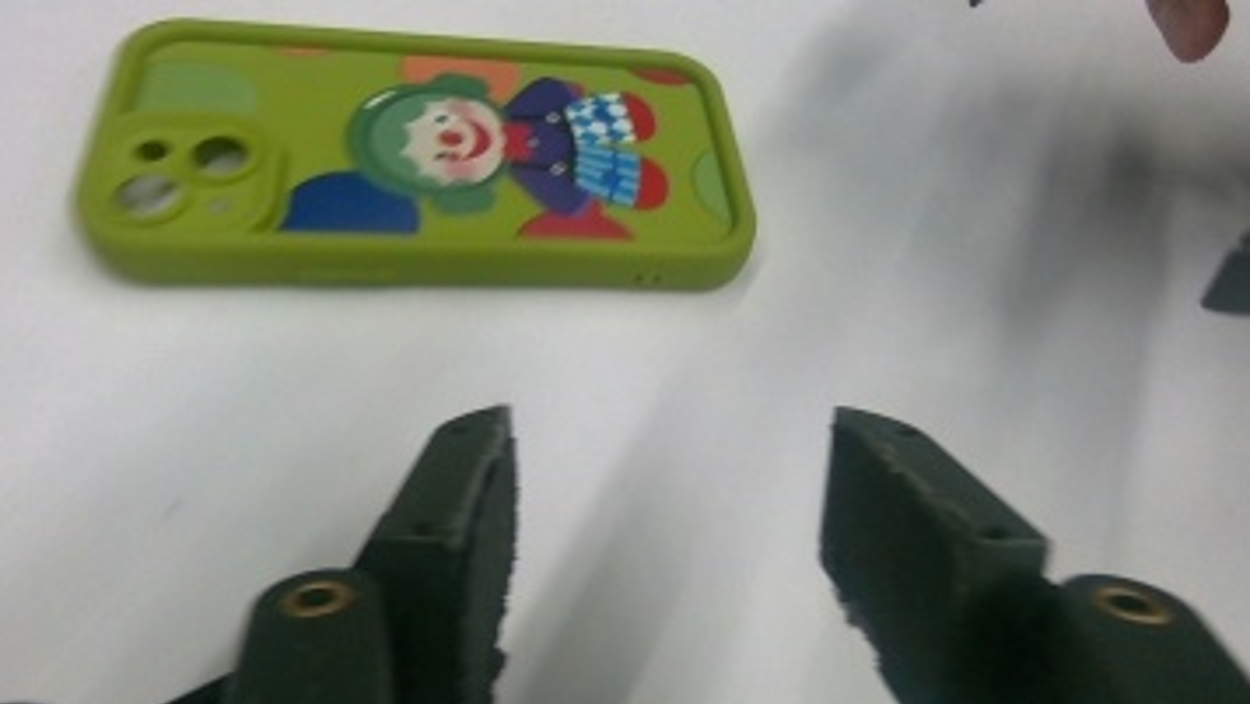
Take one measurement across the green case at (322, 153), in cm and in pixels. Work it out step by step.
Real size ≈ 14.7 cm
Endpoints: (89, 151), (737, 157)
Apparent size = √((737 − 89)² + (157 − 151)²) = 648 px
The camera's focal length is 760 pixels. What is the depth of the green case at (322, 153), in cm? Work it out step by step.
Distance = focal length × real size / apparent size = 760 × 14.7 / 648 = 17.2 cm
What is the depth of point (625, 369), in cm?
16.9
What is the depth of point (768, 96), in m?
0.226
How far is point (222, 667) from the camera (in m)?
0.126
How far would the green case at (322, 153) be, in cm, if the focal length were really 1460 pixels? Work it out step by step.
Distance = focal length × real size / apparent size = 1460 × 14.7 / 648 = 33.1 cm
